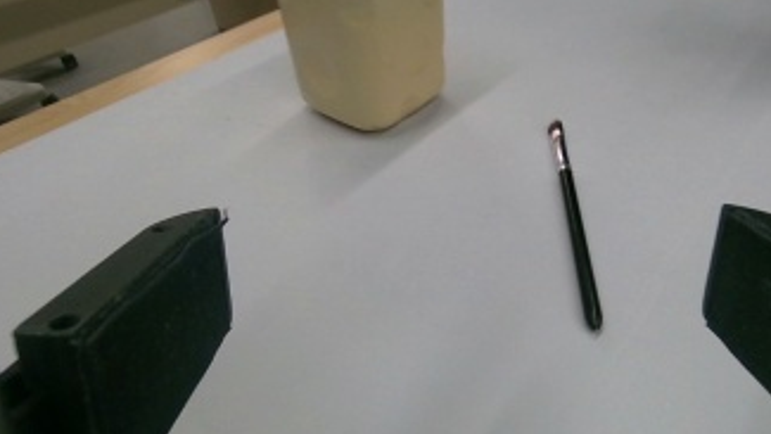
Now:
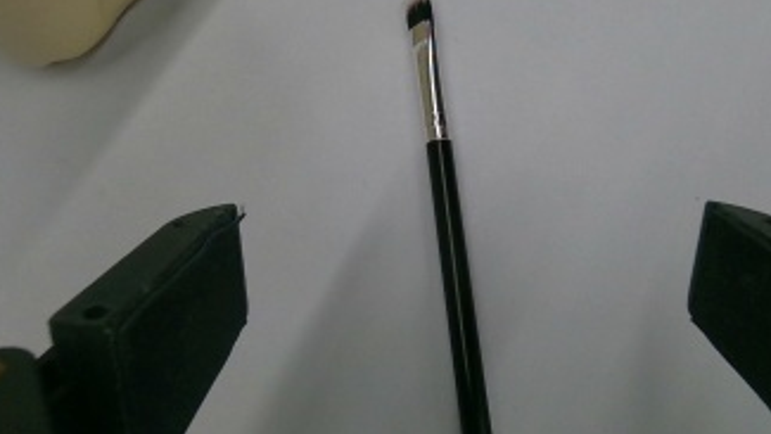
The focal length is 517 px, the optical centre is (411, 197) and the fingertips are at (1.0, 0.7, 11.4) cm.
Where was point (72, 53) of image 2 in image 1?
[381, 124]
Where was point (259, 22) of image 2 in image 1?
[471, 127]
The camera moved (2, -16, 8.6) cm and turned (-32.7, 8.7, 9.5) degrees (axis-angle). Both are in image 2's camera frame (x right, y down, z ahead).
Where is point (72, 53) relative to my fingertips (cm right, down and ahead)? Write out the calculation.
Match in image 1: (381, 124)
Lens distortion: small
Without the rotation = (381, 124) rotated by (32.7, -8.7, -9.5) degrees = (231, -238)
Disparity in y = -238 - 53 = -291 px
Pixels from centre = -238 - 197 = -435 px
Depth = (focal length · move down - pixels from centre · move ahead) / disparity = (517 · (-16) - (-435) · 8.6) / (-291) = (-8272 - (-3741)) / (-291) = -4531 / (-291) = 15.6 cm
Right of the camera = (x - centre x) · depth / focal length = (72 - 411) · 15.6 / 517 = -10.2 cm
Down from the camera = (y - centre y) · depth / focal length = (53 - 197) · 15.6 / 517 = -4.3 cm
From the fingertips = (right, down, depth) - fingertips = (-10.2, -4.3, 15.6) - (1.0, 0.7, 11.4) = (-11.2, -5.0, 4.2) cm
Would closing now pinch that exact spot? no
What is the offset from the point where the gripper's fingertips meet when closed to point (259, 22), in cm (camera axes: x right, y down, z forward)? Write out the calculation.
Match in image 1: (471, 127)
Lens distortion: small
Without the rotation = (471, 127) rotated by (32.7, -8.7, -9.5) degrees = (350, -246)
Disparity in y = -246 - 22 = -268 px
Pixels from centre = -246 - 197 = -443 px
Depth = (focal length · move down - pixels from centre · move ahead) / disparity = (517 · (-16) - (-443) · 8.6) / (-268) = (-8272 - (-3809.8)) / (-268) = -4462.2 / (-268) = 16.6 cm
Right of the camera = (x - centre x) · depth / focal length = (259 - 411) · 16.6 / 517 = -4.9 cm
Down from the camera = (y - centre y) · depth / focal length = (22 - 197) · 16.6 / 517 = -5.6 cm
From the fingertips = (right, down, depth) - fingertips = (-4.9, -5.6, 16.6) - (1.0, 0.7, 11.4) = (-5.9, -6.3, 5.2) cm
Would closing now pinch that exact spot? no
